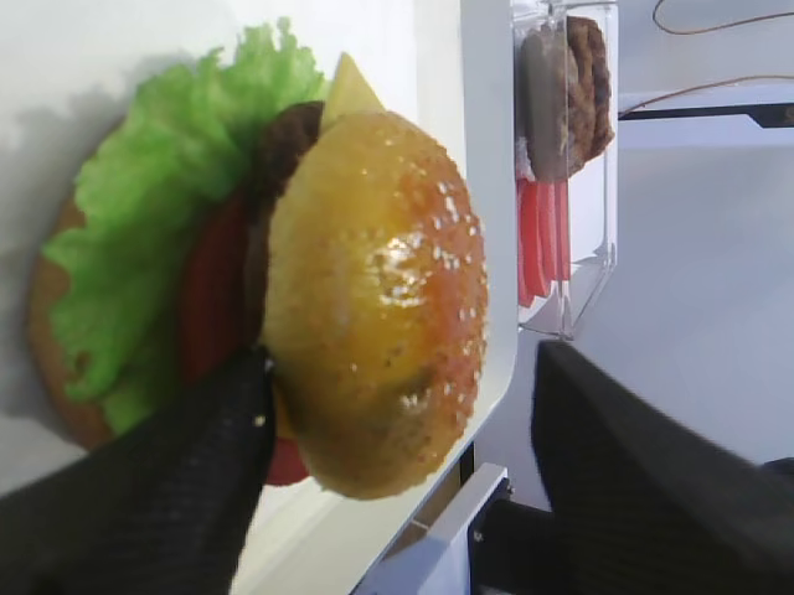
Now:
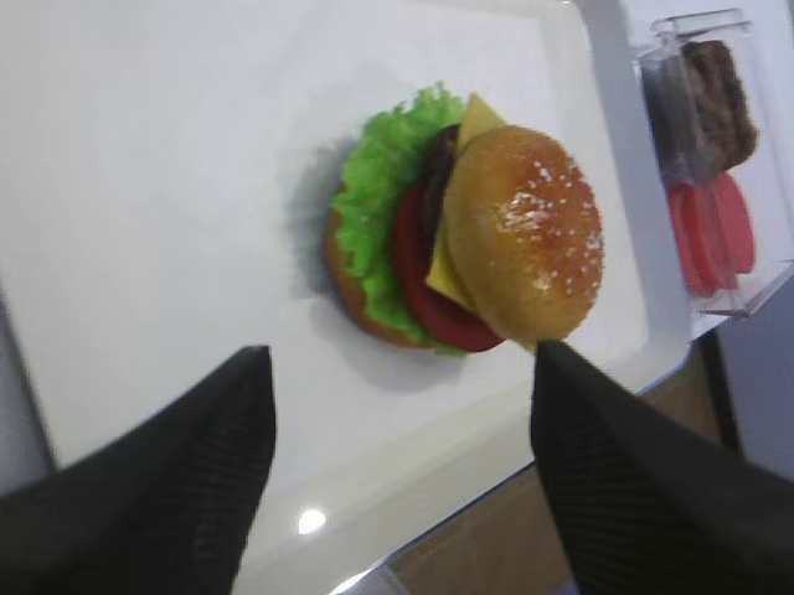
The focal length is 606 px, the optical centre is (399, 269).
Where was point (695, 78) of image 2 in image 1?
[571, 64]
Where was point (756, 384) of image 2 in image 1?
hidden
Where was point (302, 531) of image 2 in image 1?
out of view
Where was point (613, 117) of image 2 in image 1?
[474, 90]
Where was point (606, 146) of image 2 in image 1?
[460, 127]
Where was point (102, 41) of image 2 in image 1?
out of view
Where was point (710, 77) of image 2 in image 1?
[583, 64]
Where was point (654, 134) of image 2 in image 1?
[516, 122]
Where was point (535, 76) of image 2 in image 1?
[398, 19]
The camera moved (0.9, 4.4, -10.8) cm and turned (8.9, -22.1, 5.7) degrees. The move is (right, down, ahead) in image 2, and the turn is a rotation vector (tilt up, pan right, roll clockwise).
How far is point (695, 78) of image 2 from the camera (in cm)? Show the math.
Same point in image 1: (571, 64)
Lens distortion: small
With the camera's turn undone = (571, 64) rotated by (-8.9, 22.1, -5.7) degrees = (832, 104)
Disparity in x = 832 - 695 = 137 px
Pixels from centre = 832 - 399 = 433 px
Depth = (focal length * move right - pixels from centre * move ahead) / disparity = (606 * 0.9 - 433 * (-10.8)) / 137 = (545.4 - (-4676.4)) / 137 = 5221.8 / 137 = 38.1 cm
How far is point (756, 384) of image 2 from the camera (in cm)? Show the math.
Same point in image 1: hidden, so can't triangulate
Estimated depth: about 185.9 cm
